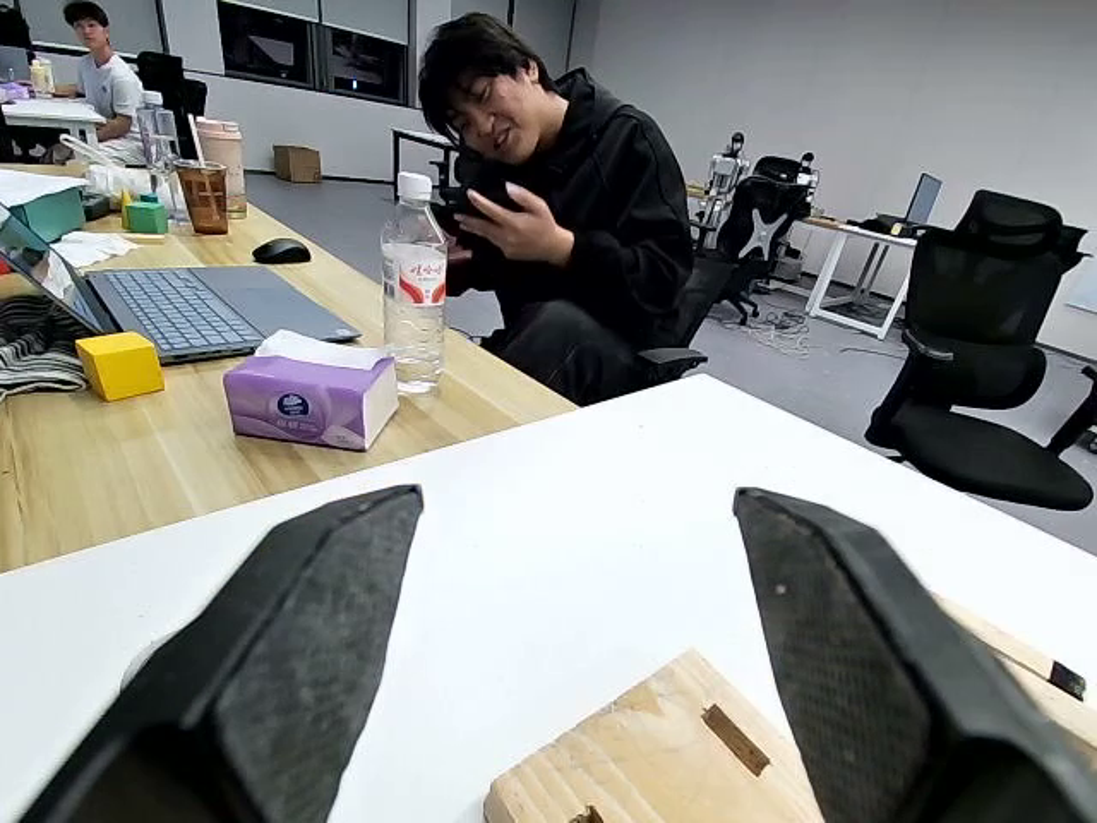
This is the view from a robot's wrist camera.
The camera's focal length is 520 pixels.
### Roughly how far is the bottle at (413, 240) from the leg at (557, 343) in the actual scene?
0.386 metres.

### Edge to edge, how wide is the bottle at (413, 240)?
0.060 metres.

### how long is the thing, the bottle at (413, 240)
0.222 metres.

